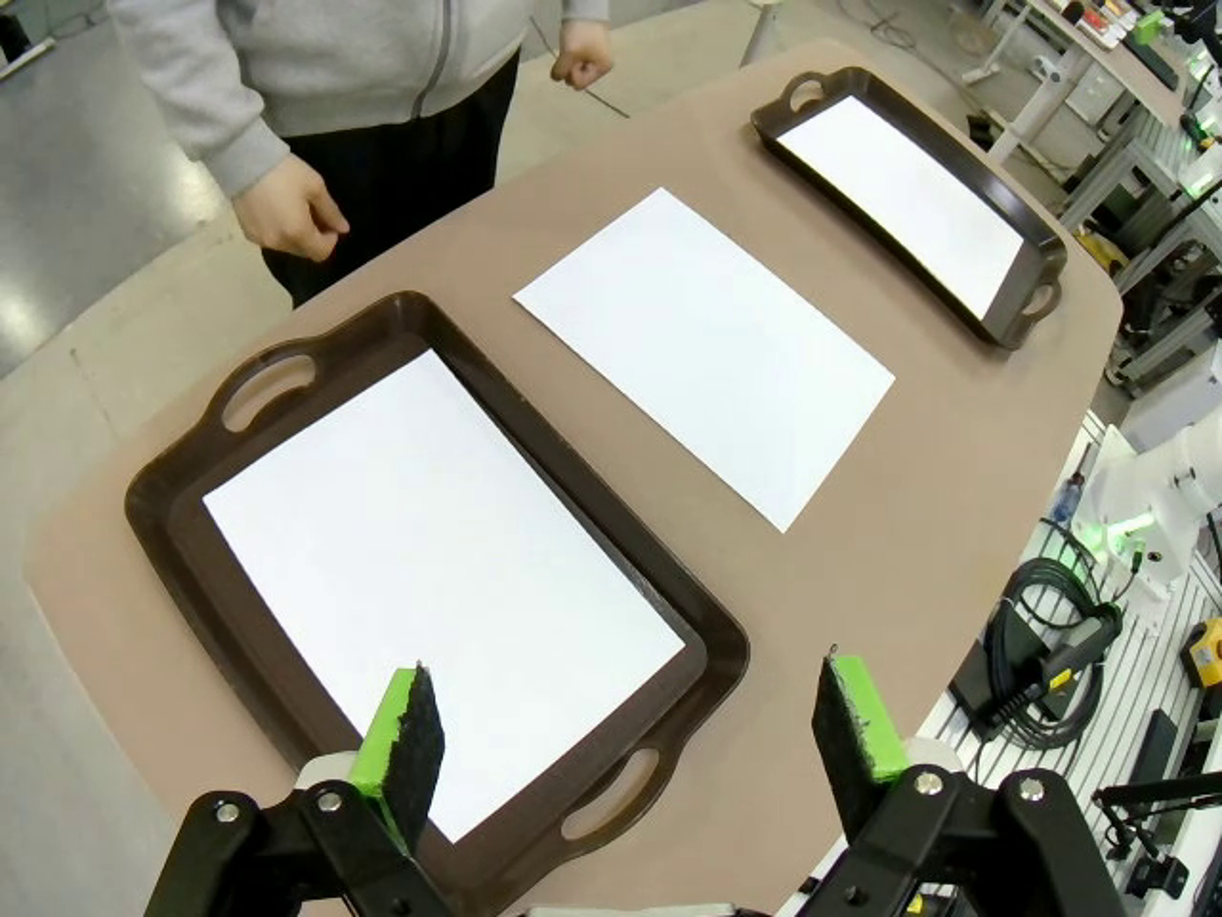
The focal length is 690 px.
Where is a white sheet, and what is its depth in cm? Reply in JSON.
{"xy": [892, 180], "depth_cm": 73.3}
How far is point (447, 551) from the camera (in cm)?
46.8
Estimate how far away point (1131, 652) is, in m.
0.723
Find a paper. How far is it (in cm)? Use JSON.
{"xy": [690, 325], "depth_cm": 59.0}
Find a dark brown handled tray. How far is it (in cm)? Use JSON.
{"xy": [482, 870], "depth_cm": 39.1}
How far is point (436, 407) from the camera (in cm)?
50.7
